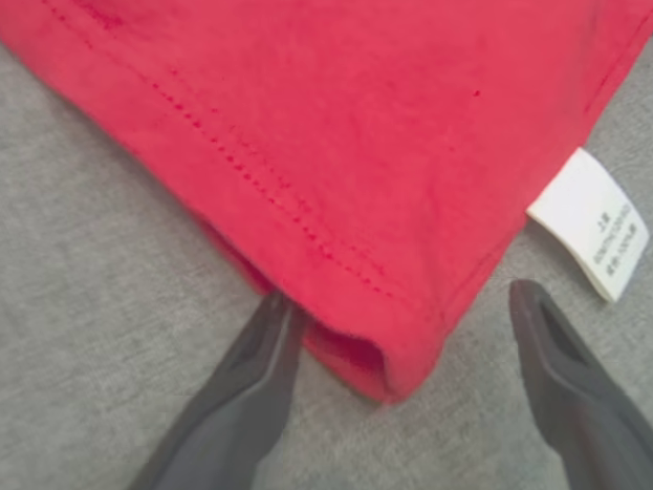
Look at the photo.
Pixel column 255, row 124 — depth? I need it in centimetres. 10.9 centimetres
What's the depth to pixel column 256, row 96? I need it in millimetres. 112 millimetres
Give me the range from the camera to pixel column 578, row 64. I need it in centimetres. 12.9 centimetres
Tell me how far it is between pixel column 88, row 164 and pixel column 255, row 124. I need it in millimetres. 32 millimetres
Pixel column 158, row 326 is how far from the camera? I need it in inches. 3.8 inches
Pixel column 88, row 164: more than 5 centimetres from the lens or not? Yes
